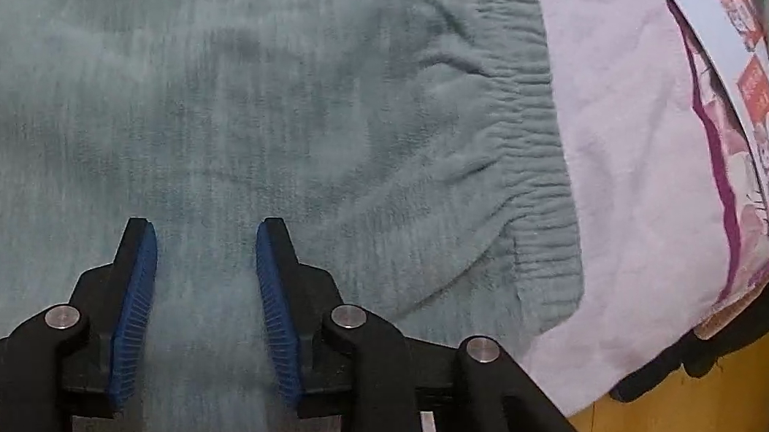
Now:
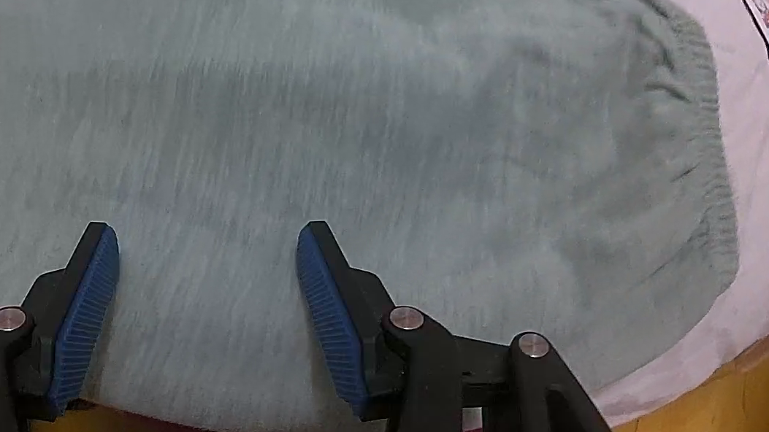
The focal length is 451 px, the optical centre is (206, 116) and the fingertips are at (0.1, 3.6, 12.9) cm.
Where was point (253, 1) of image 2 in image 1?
out of view
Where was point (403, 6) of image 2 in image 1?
[104, 16]
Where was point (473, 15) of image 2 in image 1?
[184, 12]
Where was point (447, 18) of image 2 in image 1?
[152, 20]
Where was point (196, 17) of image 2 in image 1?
out of view
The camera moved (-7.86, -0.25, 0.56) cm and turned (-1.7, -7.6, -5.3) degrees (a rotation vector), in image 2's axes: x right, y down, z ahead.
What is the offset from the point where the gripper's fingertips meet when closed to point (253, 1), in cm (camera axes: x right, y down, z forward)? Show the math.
In image 1: out of view, so can't triangulate
Depth ≈ 15.4 cm
Right of the camera = (x - centre x) * depth / focal length = (253 - 206) * 15.4 / 451 = 1.6 cm
Down from the camera = (y - centre y) * depth / focal length = (1 - 116) * 15.4 / 451 = -3.9 cm
Offset = (right, down, depth) - fingertips = (1.6, -3.9, 15.4) - (0.1, 3.6, 12.9) = (1.5, -7.5, 2.5) cm
Is that point where the fingertips would close? no
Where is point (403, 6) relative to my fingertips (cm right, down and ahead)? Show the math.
In image 1: (104, 16)
Lens distortion: too large to triangulate
Depth ≈ 14.3 cm
Right of the camera ≈ 6.8 cm
Down from the camera ≈ -3.8 cm
Offset = (right, down, depth) - fingertips = (6.8, -3.8, 14.3) - (0.1, 3.6, 12.9) = (6.7, -7.4, 1.4) cm
Is that point where the fingertips would close? no
